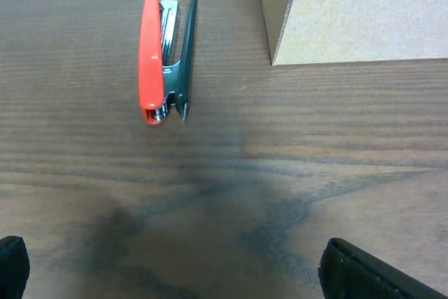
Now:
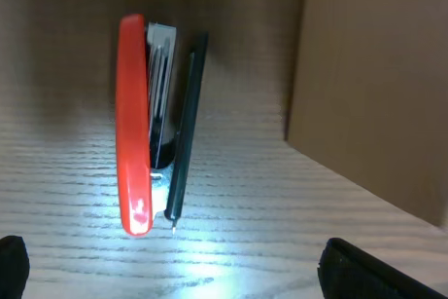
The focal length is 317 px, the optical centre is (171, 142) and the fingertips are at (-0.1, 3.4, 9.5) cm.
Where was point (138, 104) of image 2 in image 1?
[153, 26]
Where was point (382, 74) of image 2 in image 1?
out of view
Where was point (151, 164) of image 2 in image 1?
[163, 61]
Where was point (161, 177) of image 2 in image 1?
[171, 70]
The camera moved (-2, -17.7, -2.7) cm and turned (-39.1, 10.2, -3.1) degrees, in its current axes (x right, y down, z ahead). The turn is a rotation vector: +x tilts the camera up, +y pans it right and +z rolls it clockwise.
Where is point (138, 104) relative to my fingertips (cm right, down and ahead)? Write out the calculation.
In image 1: (153, 26)
Lens distortion: small
Without the rotation = (153, 26) rotated by (39.1, -10.2, 3.1) degrees = (73, -412)
Shift in y = -412 - 104 = -516 px
Pixels from centre = -412 - 142 = -554 px
Depth = (focal length * move down - pixels from centre * move ahead) / shift = (317 * (-17.7) - (-554) * (-2.7)) / (-516) = (-5610.9 - 1495.8) / (-516) = -7106.7 / (-516) = 13.8 cm
Right of the camera = (x - centre x) * depth / focal length = (138 - 171) * 13.8 / 317 = -1.4 cm
Down from the camera = (y - centre y) * depth / focal length = (104 - 142) * 13.8 / 317 = -1.7 cm
From the fingertips = (right, down, depth) - fingertips = (-1.4, -1.7, 13.8) - (-0.1, 3.4, 9.5) = (-1.3, -5.1, 4.3) cm
Is that point where the fingertips would close? no
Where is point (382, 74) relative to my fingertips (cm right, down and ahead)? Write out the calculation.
In image 1: out of view, so can't triangulate
Estimated depth ~ 10.1 cm
Right of the camera = (x - centre x) * depth / focal length = (382 - 171) * 10.1 / 317 = 6.7 cm
Down from the camera = (y - centre y) * depth / focal length = (74 - 142) * 10.1 / 317 = -2.2 cm
From the fingertips = (right, down, depth) - fingertips = (6.7, -2.2, 10.1) - (-0.1, 3.4, 9.5) = (6.8, -5.6, 0.6) cm
Is that point where the fingertips would close? no
